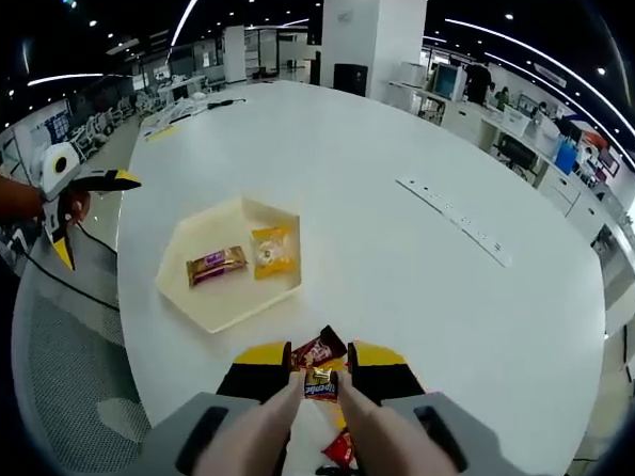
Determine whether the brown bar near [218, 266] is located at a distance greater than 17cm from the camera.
yes
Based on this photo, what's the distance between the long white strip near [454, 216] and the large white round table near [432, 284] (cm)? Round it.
A straight line from the long white strip near [454, 216] to the large white round table near [432, 284] would be 19cm long.
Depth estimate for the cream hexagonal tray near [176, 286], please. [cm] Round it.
In camera coordinates, the cream hexagonal tray near [176, 286] has a depth of 26cm.
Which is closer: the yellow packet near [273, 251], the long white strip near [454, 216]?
Of the two, the yellow packet near [273, 251] and the long white strip near [454, 216], the one nearest the camera is the yellow packet.
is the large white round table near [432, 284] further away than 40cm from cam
no
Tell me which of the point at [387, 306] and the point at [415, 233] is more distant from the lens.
In this photo, of the point at [387, 306] and the point at [415, 233], the more distant one is the point at [415, 233].
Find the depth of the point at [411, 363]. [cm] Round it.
The distance between the camera and the point at [411, 363] comes out to 21cm.
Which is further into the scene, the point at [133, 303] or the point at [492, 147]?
Of the two, the point at [133, 303] and the point at [492, 147], the farther is the point at [492, 147].
